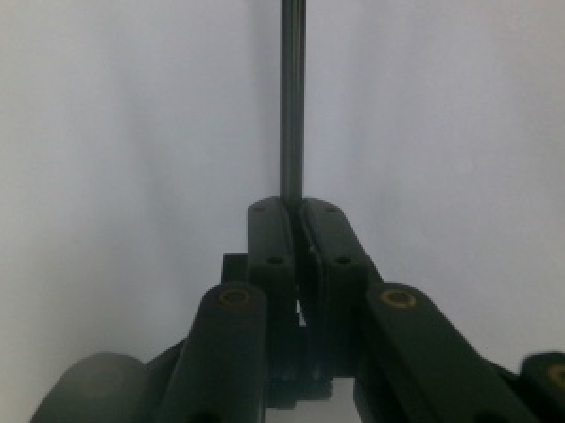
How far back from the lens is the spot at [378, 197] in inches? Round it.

5 inches

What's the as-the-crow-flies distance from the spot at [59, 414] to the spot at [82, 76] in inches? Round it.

5 inches

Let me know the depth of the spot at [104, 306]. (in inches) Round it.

5 inches

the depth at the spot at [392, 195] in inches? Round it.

5 inches

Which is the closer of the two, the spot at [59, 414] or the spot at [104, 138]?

the spot at [59, 414]

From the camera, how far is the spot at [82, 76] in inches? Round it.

6 inches

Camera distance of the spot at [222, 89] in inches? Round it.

5 inches

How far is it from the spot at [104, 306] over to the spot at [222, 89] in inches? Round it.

3 inches

